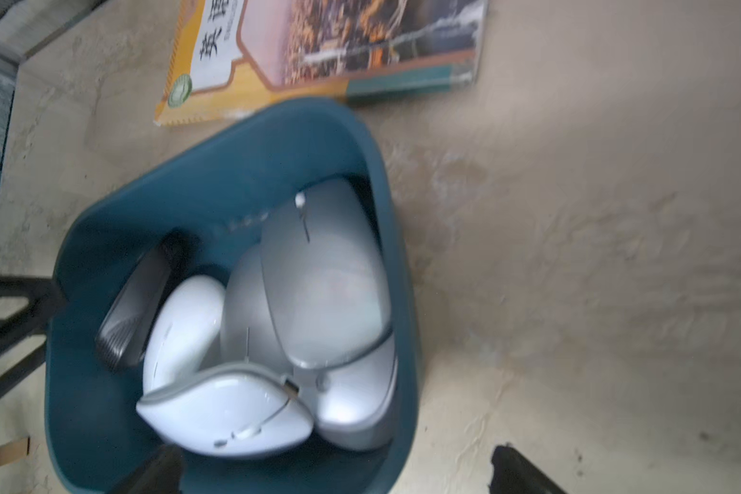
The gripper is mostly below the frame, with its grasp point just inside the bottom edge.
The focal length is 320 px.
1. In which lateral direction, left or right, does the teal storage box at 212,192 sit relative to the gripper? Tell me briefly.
Left, judging by the image.
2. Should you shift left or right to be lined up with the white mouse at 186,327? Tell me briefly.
Looks like left.
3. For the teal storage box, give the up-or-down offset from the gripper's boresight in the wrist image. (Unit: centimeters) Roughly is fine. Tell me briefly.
Estimate: 5 cm up.
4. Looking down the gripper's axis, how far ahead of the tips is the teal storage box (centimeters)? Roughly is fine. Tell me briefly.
14 cm or so.
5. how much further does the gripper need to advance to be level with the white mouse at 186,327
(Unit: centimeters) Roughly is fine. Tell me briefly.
Looks like 11 cm.
